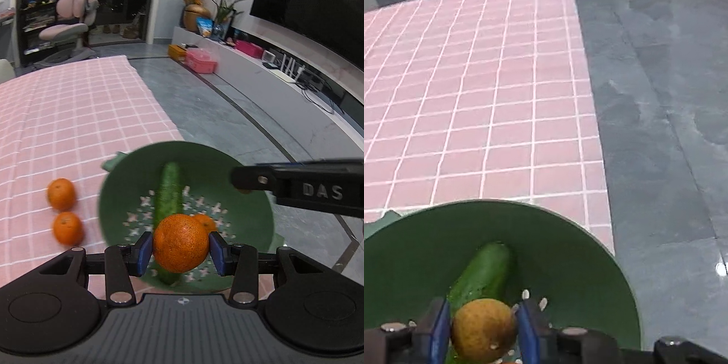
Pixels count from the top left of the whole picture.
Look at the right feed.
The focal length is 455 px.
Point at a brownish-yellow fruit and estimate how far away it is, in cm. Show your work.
Location: (483, 331)
Opposite edges: (468, 361), (499, 301)
Size in pixels = √((499 - 468)² + (361 - 301)²) = 68 px
True size ≈ 2.2 cm
Depth = focal length · true size / size in pixels = 455 · 2.2 / 68 = 14.7 cm
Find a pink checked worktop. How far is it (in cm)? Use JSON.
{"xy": [394, 134], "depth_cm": 52.1}
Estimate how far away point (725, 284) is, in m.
0.728
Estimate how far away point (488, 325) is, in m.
0.136
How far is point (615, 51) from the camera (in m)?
1.365
